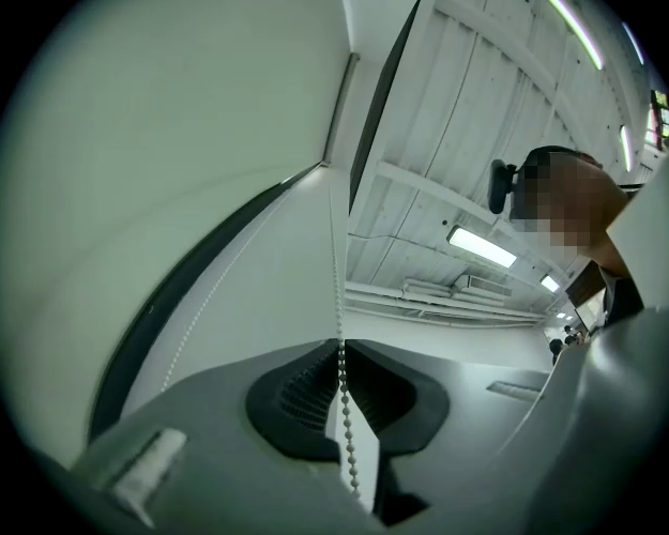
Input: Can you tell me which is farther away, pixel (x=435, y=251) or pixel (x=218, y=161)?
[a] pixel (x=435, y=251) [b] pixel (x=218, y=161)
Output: [a]
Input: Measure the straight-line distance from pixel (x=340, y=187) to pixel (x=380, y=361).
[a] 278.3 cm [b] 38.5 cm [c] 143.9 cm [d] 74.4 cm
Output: [d]
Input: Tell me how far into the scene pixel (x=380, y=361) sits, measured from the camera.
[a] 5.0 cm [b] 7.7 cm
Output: [b]
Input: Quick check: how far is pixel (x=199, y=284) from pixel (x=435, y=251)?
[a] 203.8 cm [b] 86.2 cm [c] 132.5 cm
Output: [a]
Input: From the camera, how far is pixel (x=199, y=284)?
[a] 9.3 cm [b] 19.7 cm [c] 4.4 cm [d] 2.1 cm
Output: [b]
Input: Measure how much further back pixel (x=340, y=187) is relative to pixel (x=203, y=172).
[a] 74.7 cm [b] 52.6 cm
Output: [b]
